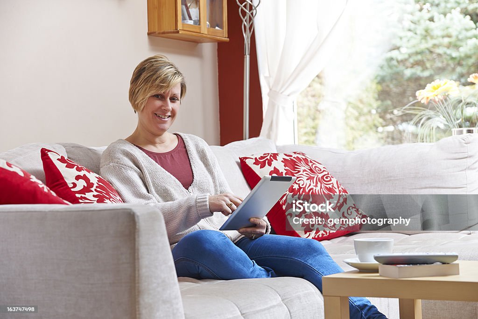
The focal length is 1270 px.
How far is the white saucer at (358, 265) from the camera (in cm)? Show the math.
Opposite edges: (343, 261), (378, 268)
Actual size ≈ 8.6 cm
Apparent size = √((378 - 343)² + (268 - 261)²) = 36 px
Distance = focal length × actual size / apparent size = 1270 × 8.6 / 36 = 303.4 cm
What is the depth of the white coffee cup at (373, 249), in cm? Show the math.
Opposite edges: (354, 247), (393, 245)
Actual size ≈ 9.5 cm
Apparent size = √((393 - 354)² + (247 - 245)²) = 39 px
Distance = focal length × actual size / apparent size = 1270 × 9.5 / 39 = 309.4 cm
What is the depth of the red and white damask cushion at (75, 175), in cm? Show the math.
Opposite edges: (41, 158), (123, 202)
Actual size ≈ 26.7 cm
Apparent size = √((123 - 41)² + (202 - 158)²) = 93 px
Distance = focal length × actual size / apparent size = 1270 × 26.7 / 93 = 364.6 cm
